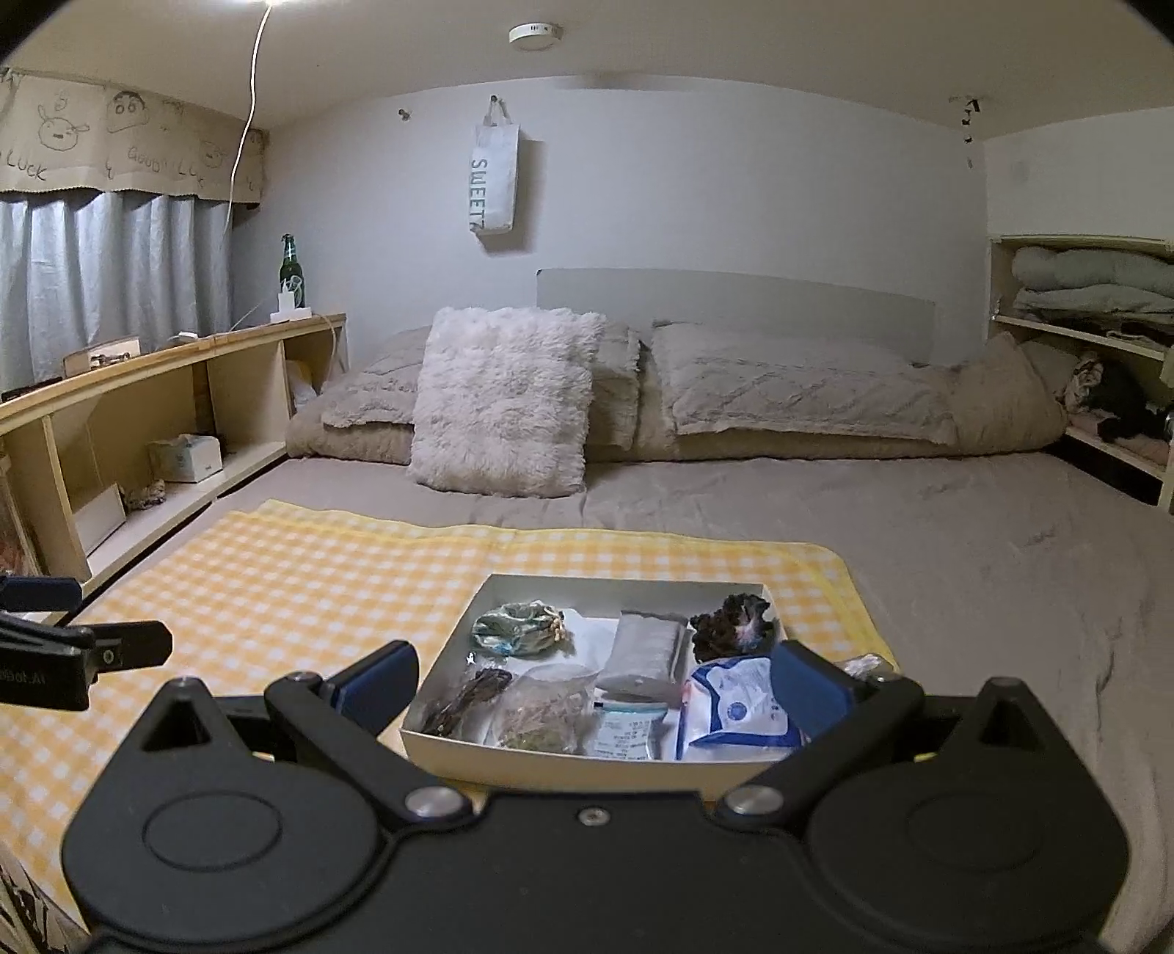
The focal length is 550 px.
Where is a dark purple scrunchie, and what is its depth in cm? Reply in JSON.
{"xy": [734, 624], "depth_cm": 51.8}
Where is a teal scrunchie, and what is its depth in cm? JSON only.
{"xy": [518, 628], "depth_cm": 52.6}
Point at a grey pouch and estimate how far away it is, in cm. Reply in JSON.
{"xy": [646, 646], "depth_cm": 53.1}
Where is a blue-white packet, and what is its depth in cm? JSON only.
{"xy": [734, 712], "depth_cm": 40.3}
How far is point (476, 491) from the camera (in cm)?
99.1
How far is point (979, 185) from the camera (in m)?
1.167
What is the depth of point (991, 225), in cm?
120.4
